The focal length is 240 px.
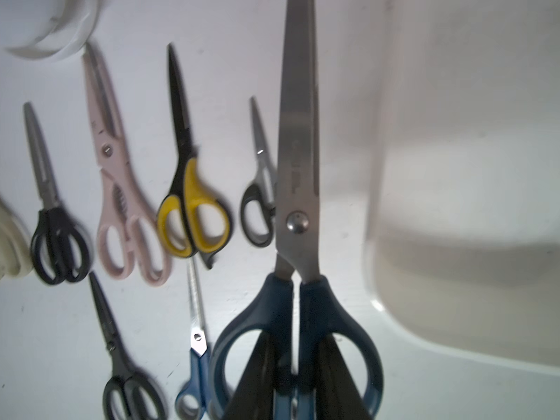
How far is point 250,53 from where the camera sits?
19.2 cm

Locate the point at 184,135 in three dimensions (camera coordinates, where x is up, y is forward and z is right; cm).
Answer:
(6.0, 20.7, -8.2)

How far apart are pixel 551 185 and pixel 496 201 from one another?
0.120ft

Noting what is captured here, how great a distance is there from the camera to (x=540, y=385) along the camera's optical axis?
181mm

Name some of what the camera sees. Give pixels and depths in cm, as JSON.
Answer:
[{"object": "storage box", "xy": [483, 189], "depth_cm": 16.9}, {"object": "dark-blue scissors", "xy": [298, 189], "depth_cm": 8.7}]

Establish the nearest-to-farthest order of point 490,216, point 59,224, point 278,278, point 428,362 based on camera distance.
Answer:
point 278,278, point 490,216, point 428,362, point 59,224

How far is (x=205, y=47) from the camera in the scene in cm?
19.8

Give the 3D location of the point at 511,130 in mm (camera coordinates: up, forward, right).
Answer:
(53, 161, 166)

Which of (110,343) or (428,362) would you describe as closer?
(428,362)

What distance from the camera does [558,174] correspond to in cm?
15.9

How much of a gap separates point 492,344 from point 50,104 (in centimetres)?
44.3

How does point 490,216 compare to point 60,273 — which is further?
point 60,273

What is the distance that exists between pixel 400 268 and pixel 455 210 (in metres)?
0.059

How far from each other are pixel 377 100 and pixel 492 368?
22.3 centimetres

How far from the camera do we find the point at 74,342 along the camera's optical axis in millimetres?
272

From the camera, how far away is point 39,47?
0.743 ft

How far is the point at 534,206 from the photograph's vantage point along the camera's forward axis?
0.165 meters

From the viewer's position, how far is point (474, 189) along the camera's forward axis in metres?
0.170
